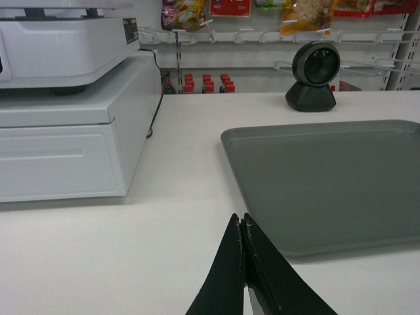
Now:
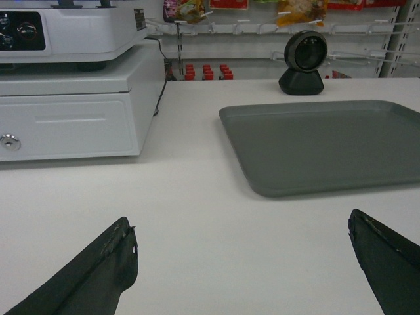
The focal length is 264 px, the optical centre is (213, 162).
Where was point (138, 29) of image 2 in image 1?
[128, 41]
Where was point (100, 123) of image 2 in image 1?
[76, 159]
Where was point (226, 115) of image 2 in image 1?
[229, 139]
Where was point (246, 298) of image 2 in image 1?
out of view
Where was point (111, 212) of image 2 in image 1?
[85, 283]
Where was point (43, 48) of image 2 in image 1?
[1, 70]
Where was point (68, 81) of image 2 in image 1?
[33, 111]
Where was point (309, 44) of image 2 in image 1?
[320, 56]
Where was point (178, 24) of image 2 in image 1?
[176, 32]
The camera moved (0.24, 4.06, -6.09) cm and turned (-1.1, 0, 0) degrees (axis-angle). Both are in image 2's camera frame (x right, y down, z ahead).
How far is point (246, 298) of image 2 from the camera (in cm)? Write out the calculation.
Same point in image 1: out of view, so can't triangulate
Estimated depth ≈ 19.0 cm
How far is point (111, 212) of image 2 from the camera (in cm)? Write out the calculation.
Same point in image 1: (85, 283)
Lens distortion: small
With the camera's turn undone = (85, 283) rotated by (1.1, 0, 0) degrees = (86, 277)
Parallax in y = 277 - 212 = 65 px
Pixels from centre = 277 - 162 = 115 px
Depth = (focal length * move down - pixels from centre * move ahead) / parallax = (264 * 4.06 - 115 * (-6.09)) / 65 = (1071.84 - (-700.35)) / 65 = 1772.19 / 65 = 27.3 cm
